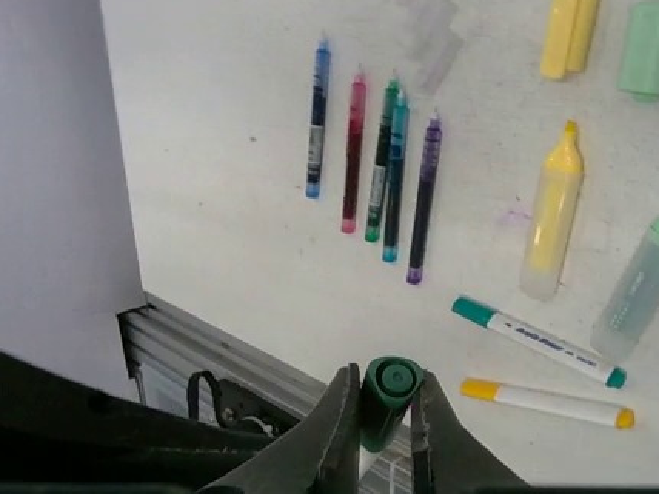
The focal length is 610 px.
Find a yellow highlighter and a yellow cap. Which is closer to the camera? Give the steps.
Yellow highlighter: at (555, 210), depth ~ 33.9 cm
Yellow cap: at (568, 30), depth ~ 30.3 cm
Compare the depths: 30.3 < 33.9
Answer: yellow cap
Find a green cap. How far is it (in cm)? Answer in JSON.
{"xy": [390, 385], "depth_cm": 13.3}
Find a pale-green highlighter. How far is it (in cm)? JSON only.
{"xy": [648, 279], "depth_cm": 31.5}
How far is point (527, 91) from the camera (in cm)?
34.5
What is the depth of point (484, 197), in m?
0.384
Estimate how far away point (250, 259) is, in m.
0.578
